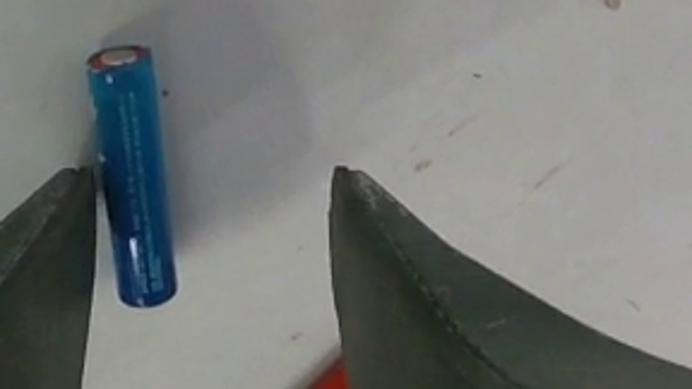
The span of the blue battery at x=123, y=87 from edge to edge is 10 millimetres.
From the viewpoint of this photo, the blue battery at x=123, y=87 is 141 millimetres away.
